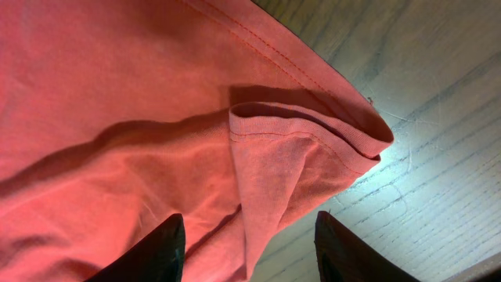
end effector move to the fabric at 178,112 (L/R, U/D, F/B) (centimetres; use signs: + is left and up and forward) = (4.4, 2.1, 7.9)
